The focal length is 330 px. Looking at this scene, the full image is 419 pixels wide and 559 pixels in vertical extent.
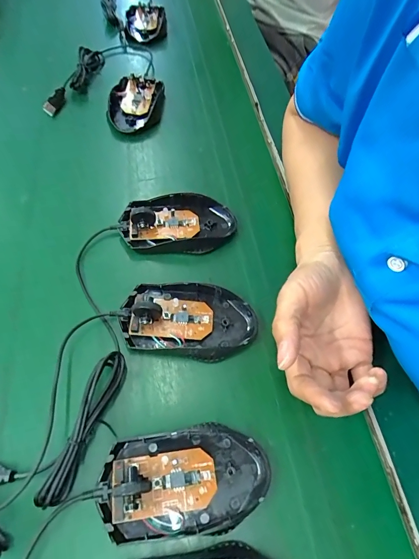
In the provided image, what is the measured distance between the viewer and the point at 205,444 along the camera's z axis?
244mm

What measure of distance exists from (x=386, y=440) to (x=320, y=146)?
0.904 feet

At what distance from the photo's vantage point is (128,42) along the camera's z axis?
0.512 m

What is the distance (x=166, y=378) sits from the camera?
277 mm

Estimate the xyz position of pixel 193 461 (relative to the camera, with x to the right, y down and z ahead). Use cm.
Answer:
(-1.2, 12.8, 23.4)

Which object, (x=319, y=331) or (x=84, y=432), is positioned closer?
(x=84, y=432)

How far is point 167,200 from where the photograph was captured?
13.68 inches

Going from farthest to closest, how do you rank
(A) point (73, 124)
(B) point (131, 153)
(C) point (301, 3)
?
(C) point (301, 3) > (A) point (73, 124) > (B) point (131, 153)

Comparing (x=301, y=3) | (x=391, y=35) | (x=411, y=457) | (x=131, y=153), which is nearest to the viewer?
(x=391, y=35)

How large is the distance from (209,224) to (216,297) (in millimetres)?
82

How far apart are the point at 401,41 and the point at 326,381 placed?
221 mm

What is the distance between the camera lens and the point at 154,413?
263 millimetres

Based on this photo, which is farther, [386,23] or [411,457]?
[411,457]

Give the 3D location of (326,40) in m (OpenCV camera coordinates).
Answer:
(0.093, -0.190, 0.262)

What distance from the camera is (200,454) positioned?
0.775 feet

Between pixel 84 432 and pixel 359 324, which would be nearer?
pixel 84 432

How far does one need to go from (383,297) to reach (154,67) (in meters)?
0.445

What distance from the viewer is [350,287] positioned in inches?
10.64

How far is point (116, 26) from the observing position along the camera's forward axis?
523 millimetres

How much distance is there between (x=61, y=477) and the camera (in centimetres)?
21.7

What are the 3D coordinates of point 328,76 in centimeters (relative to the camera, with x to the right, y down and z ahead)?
(9.8, -16.7, 27.1)

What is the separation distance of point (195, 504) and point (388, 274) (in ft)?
0.649

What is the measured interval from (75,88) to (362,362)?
1.557ft
